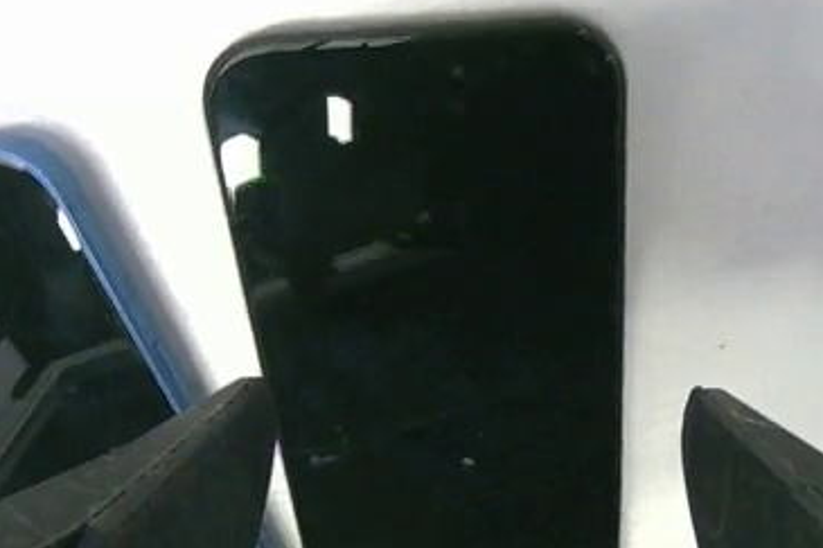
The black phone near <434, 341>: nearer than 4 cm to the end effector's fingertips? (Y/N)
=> Y.
